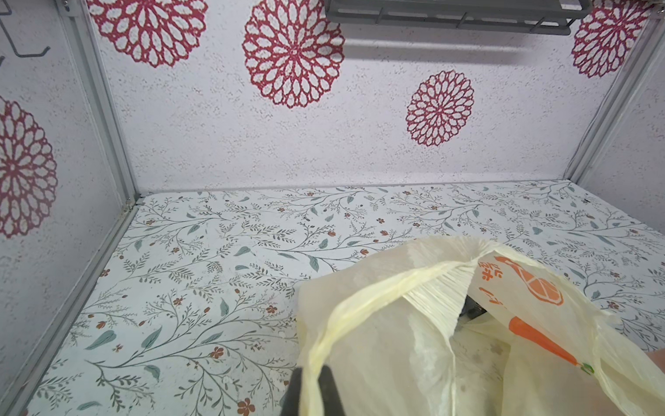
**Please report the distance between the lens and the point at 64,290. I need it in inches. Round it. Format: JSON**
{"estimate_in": 17}

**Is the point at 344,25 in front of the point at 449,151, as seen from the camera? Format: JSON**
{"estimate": true}

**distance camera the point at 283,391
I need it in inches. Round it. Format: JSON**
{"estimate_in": 13}

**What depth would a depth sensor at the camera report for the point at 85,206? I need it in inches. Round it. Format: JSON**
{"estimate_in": 19}

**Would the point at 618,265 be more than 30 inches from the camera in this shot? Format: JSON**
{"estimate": false}

